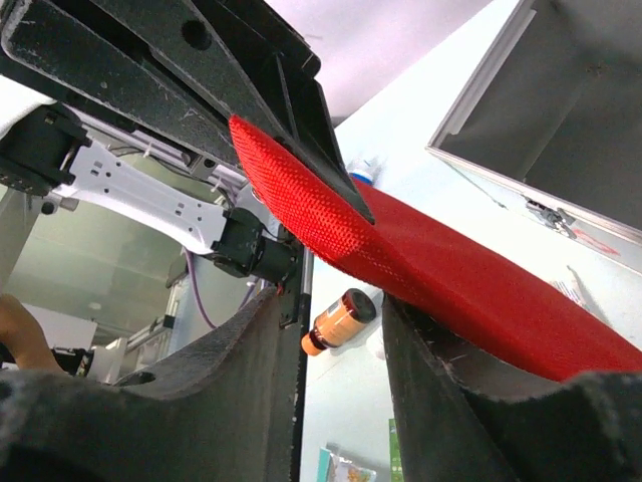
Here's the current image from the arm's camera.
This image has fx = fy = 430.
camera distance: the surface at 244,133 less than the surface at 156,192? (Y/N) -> Y.
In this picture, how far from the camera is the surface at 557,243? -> 0.363 metres.
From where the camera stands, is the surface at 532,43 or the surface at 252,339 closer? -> The surface at 252,339.
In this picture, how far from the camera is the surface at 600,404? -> 0.032 metres.
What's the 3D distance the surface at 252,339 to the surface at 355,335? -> 0.438 metres.
